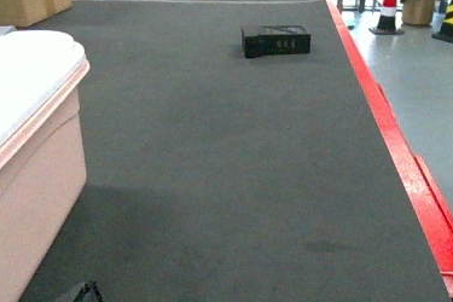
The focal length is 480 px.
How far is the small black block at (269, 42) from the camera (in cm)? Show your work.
Actual size ≈ 14.2 cm
Edge pixels: (242, 42), (311, 42)
Apparent size = 311 − 242 = 69 px
Depth = focal length × actual size ÷ apparent size = 480 × 14.2 ÷ 69 = 98.8 cm
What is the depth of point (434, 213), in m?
0.512
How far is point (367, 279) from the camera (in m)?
0.411
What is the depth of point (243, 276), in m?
0.414
